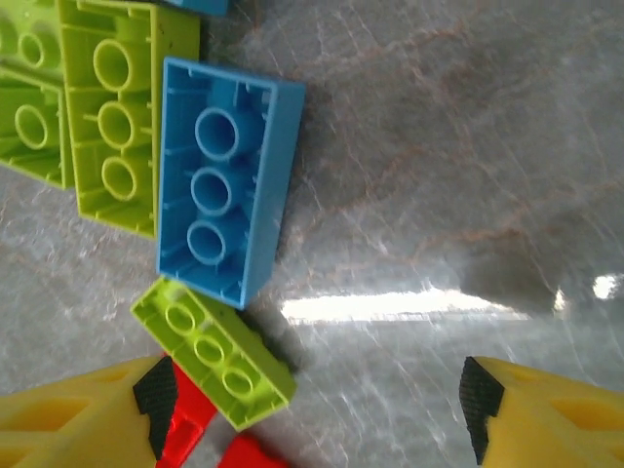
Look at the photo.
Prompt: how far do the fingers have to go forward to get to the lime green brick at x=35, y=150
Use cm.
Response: 6.0 cm.

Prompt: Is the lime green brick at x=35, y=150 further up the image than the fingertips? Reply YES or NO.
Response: YES.

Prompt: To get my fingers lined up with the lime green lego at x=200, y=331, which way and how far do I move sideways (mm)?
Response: 44 mm left.

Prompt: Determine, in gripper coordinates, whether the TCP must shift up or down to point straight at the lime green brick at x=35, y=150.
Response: Up.

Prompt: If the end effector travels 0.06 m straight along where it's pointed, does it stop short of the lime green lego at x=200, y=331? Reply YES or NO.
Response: NO.

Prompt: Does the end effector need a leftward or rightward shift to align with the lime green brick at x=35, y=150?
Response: Left.

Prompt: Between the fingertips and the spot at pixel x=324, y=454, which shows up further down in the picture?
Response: The spot at pixel x=324, y=454.

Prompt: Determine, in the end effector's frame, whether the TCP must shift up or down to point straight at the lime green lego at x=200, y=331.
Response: Down.

